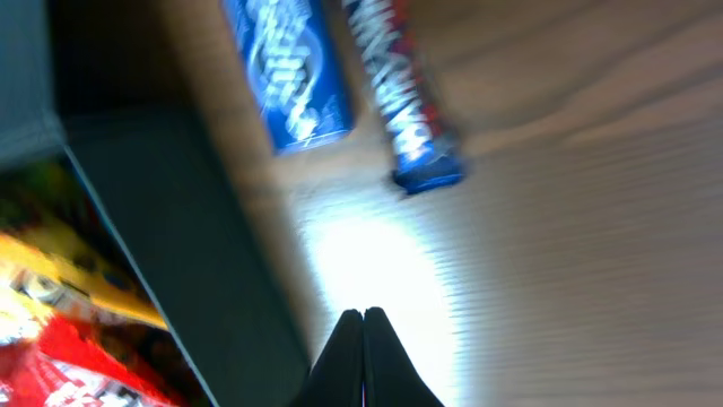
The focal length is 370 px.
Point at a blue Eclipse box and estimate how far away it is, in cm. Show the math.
Position in the image: (285, 44)
Opposite edges: (247, 79), (335, 54)
Span in pixels = sqrt((335 - 247)**2 + (79 - 54)**2) = 91 px
Physical span ~ 4.1 cm
Distance = focal length * physical span / span in pixels = 370 * 4.1 / 91 = 16.7 cm
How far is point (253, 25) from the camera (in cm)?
15.3
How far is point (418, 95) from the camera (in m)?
0.149
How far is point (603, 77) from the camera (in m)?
0.163
